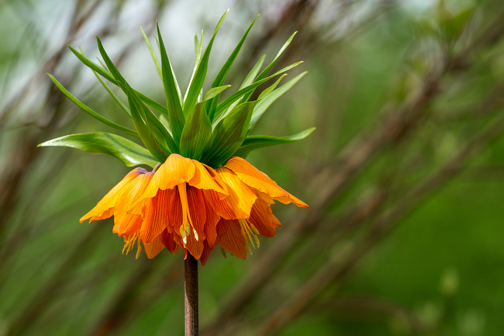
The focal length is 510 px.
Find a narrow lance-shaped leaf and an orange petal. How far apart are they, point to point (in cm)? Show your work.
Narrow lance-shaped leaf: at (171, 94), depth ≈ 34.5 cm
Orange petal: at (196, 221), depth ≈ 34.9 cm
Offset across the image ≈ 8.8 cm
Depth offset = 34.9 − 34.5 = 0.4 cm
Total distance = √(offset across the image² + depth offset²) = √(8.8² + 0.4²) = 8.8 cm
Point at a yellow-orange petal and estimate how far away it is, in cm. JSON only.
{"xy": [111, 197], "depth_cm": 35.4}
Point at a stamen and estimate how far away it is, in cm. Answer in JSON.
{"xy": [186, 215], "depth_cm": 34.3}
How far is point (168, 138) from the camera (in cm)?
36.7
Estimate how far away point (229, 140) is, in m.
0.355
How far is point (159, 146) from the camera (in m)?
0.364
